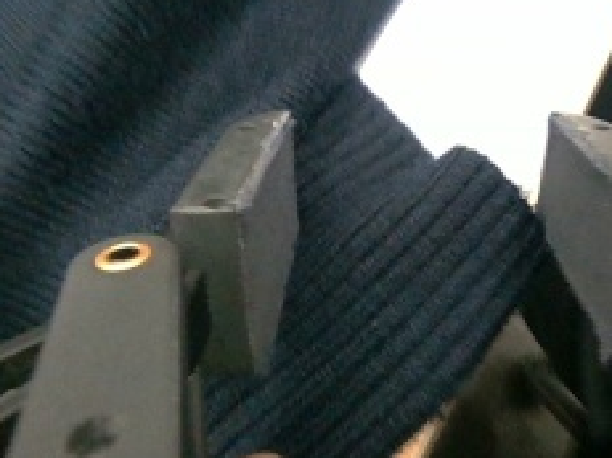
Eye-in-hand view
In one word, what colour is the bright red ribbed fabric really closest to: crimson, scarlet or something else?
Navy
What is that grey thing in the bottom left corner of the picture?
Part of the gripper
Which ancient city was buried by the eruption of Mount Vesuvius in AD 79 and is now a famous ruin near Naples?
Pompeii was buried by that eruption.
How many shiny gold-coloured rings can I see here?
There is one gold-coloured ring.
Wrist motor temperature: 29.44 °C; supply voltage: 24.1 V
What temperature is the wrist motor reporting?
The wrist motor is reporting 29.44 °C.
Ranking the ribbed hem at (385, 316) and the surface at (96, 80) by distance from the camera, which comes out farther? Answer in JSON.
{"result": "surface at (96, 80)"}
